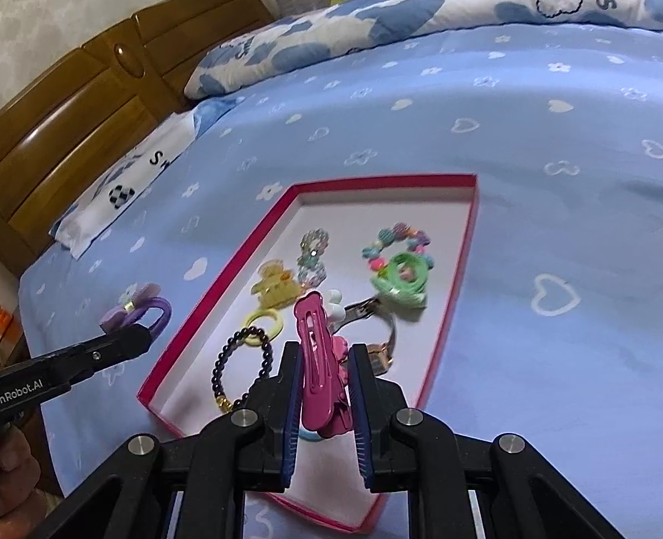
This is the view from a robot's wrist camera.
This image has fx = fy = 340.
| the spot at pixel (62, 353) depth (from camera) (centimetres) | 12.8 |
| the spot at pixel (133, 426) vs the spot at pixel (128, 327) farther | spot at pixel (133, 426) |
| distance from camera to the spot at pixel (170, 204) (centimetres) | 61.3 |
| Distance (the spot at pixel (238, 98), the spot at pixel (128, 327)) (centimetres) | 99.7 |
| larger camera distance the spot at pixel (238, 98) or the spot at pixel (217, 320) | spot at pixel (238, 98) |
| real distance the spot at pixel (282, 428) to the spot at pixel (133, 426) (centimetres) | 26.8 |
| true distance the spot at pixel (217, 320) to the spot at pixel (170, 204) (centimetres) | 41.2 |
